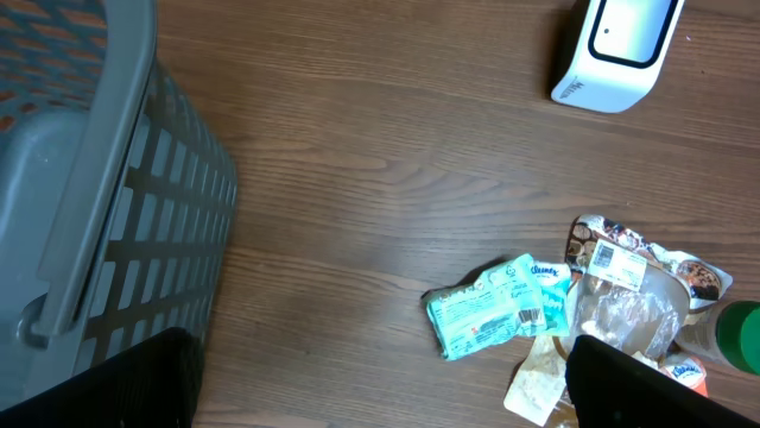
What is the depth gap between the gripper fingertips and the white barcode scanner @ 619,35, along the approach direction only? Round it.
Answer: approximately 35 cm
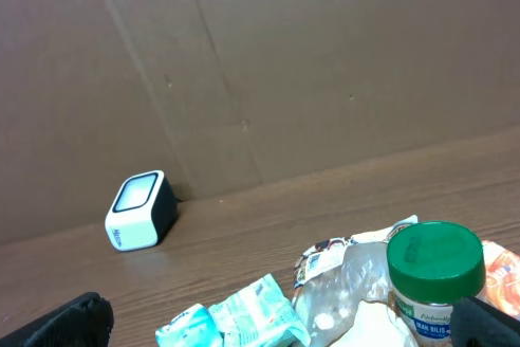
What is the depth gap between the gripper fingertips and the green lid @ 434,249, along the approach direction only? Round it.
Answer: approximately 13 cm
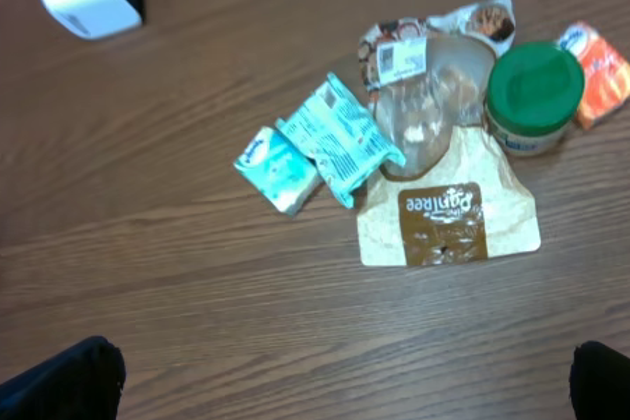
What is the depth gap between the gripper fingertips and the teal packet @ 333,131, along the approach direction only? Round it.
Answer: approximately 34 cm
